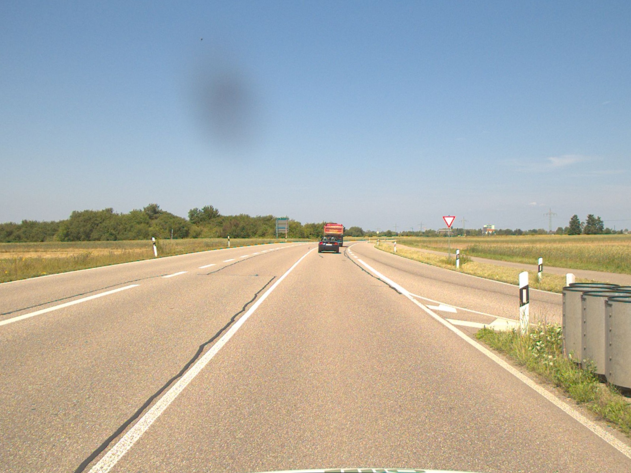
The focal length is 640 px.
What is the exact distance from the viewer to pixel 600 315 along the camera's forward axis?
666cm

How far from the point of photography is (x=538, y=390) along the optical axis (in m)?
6.35

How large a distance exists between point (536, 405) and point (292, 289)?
11672mm

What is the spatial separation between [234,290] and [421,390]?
1088cm

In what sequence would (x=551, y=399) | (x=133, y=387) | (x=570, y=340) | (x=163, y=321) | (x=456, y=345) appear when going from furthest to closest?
(x=163, y=321), (x=456, y=345), (x=570, y=340), (x=133, y=387), (x=551, y=399)

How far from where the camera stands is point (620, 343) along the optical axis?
20.0 feet

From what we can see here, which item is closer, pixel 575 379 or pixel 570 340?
pixel 575 379

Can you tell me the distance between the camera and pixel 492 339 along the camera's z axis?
364 inches

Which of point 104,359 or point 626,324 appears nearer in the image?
point 626,324

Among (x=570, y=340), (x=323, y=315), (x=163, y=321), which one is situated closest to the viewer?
(x=570, y=340)

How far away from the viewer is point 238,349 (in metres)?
8.34

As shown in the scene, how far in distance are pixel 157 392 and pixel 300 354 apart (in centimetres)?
239

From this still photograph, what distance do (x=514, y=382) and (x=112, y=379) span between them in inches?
166

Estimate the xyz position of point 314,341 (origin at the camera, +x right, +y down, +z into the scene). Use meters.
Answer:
(-0.01, 1.44, 9.16)

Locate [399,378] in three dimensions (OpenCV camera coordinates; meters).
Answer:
(0.90, 1.46, 6.81)

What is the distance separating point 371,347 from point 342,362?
124 cm

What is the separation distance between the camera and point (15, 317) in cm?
1145

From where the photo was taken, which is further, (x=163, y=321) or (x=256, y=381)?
(x=163, y=321)

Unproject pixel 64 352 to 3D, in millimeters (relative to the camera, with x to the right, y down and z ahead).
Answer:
(-3172, 1393, 8192)

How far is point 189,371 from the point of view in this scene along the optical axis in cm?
714

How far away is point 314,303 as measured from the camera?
14033 millimetres

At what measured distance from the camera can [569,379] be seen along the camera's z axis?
627cm

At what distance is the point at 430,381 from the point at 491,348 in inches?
91.8
